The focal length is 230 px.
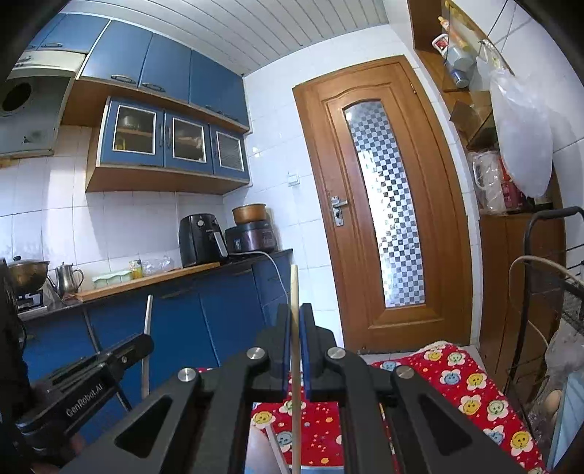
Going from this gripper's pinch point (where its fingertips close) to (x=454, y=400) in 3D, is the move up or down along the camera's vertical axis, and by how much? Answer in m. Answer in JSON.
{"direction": "down", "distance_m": 0.160}

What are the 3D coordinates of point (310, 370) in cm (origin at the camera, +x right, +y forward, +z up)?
(0.7, 7.3, -4.2)

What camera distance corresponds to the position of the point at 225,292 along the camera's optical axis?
0.96 meters

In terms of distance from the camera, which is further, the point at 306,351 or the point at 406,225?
the point at 406,225

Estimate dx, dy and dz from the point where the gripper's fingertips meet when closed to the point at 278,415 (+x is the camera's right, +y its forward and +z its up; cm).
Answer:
(-2.2, 13.7, -20.1)

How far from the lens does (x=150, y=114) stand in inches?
33.15

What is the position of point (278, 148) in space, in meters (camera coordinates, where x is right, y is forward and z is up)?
(-0.101, 1.447, 0.739)

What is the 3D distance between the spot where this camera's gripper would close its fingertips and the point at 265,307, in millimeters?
1119

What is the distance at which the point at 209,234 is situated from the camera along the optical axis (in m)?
1.13

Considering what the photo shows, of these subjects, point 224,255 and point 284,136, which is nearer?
point 224,255

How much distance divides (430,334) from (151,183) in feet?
6.13

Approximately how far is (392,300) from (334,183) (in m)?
0.79

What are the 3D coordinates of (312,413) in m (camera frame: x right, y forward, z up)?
(0.028, 0.260, -0.228)

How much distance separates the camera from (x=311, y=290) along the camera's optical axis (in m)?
1.48

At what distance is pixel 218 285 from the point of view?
0.93m

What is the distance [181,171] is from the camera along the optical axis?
1034 mm

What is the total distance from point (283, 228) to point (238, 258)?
46.4cm

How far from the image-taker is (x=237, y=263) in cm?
103.7

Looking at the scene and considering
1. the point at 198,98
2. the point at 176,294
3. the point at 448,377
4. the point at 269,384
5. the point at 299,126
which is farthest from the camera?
the point at 299,126

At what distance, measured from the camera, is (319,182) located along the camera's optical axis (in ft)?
4.36

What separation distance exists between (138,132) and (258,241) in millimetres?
946

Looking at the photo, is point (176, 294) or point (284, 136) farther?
point (284, 136)

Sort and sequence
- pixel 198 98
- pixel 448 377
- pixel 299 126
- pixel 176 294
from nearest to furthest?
pixel 448 377, pixel 176 294, pixel 198 98, pixel 299 126

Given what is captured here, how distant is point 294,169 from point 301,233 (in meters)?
0.43

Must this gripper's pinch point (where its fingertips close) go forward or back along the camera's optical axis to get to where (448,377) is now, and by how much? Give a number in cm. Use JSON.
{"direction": "forward", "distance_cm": 11.3}

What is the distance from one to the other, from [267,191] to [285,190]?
147 millimetres

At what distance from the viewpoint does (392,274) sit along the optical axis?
1214 mm
